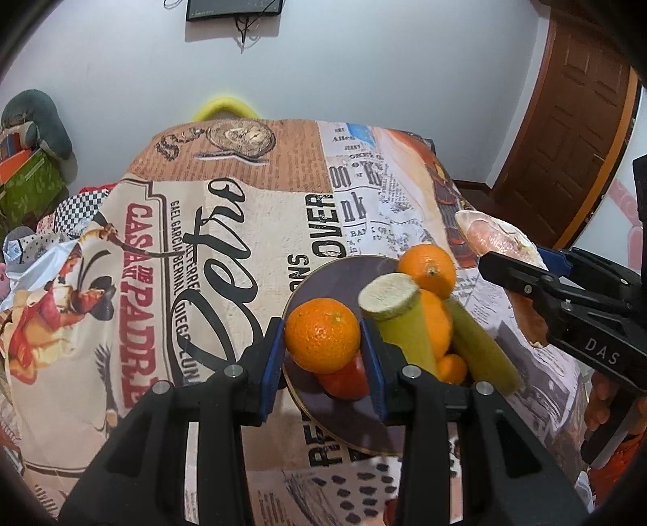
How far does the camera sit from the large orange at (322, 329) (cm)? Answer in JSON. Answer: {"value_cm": 10.2}
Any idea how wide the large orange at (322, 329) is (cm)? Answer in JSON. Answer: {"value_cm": 3.3}
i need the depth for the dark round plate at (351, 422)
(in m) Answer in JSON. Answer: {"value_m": 0.149}
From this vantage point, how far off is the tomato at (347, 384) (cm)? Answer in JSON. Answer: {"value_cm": 14.6}
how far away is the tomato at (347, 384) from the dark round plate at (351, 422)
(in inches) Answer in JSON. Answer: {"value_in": 1.4}
